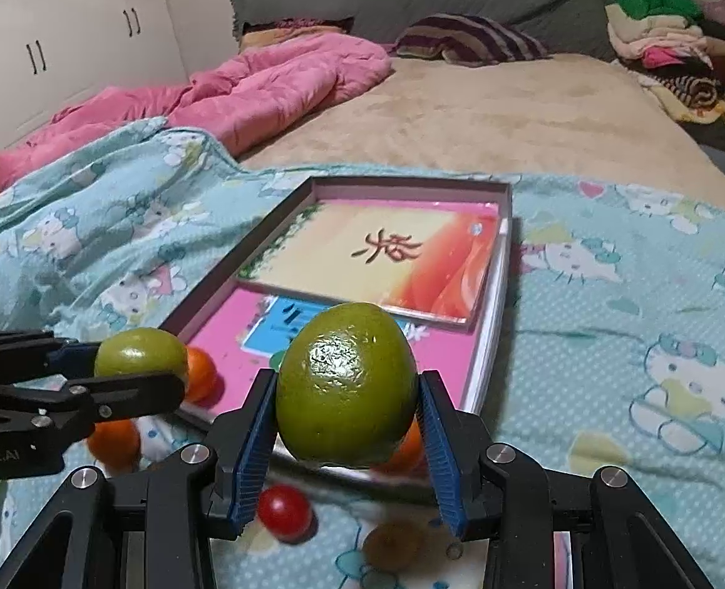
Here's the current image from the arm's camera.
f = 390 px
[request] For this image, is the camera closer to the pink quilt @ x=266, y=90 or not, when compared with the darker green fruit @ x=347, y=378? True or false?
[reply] False.
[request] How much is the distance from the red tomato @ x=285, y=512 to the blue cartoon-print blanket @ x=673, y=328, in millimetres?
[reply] 276 millimetres.
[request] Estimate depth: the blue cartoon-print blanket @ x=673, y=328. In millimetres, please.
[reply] 211 millimetres.
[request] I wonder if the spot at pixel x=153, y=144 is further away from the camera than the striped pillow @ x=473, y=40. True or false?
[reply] False.
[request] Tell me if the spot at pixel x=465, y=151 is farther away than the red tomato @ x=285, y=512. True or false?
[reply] True.
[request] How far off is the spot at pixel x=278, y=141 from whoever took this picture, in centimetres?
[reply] 69.7 centimetres.
